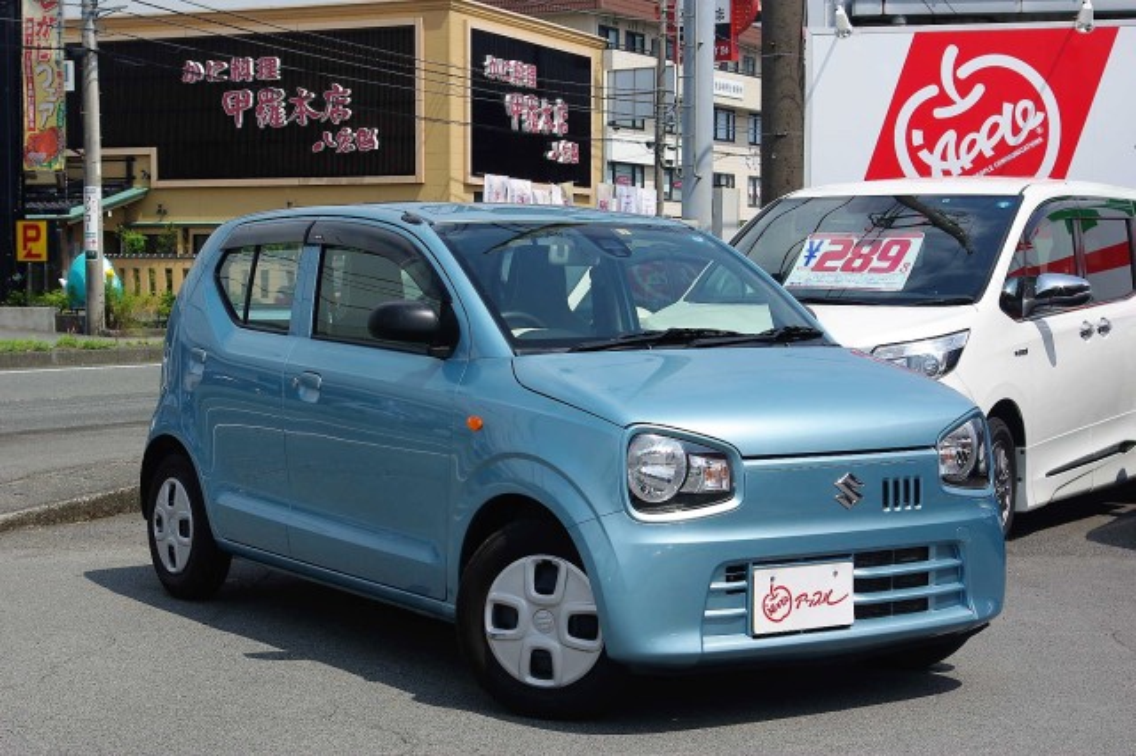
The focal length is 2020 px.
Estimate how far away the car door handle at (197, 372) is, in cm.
717.1
